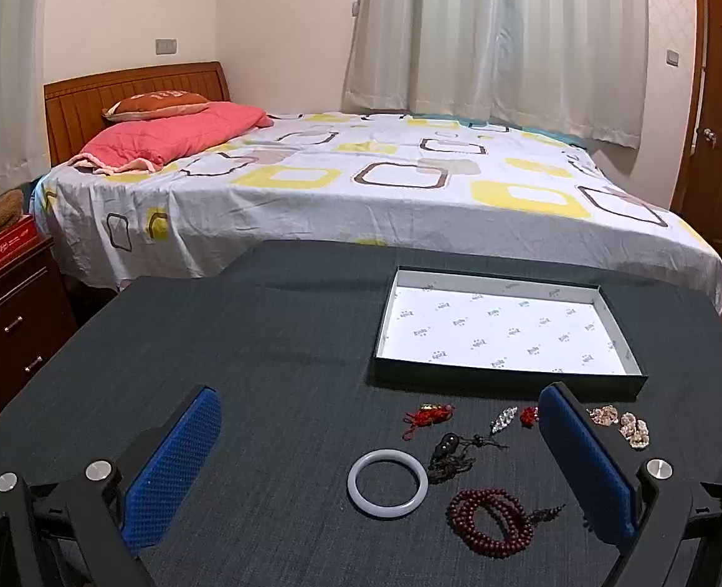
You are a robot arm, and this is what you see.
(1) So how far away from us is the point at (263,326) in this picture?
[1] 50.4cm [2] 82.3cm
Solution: 1
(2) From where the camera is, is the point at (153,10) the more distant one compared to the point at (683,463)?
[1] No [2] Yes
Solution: 2
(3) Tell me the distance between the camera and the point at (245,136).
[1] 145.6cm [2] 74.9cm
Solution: 1
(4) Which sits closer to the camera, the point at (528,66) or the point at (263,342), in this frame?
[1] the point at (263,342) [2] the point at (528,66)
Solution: 1
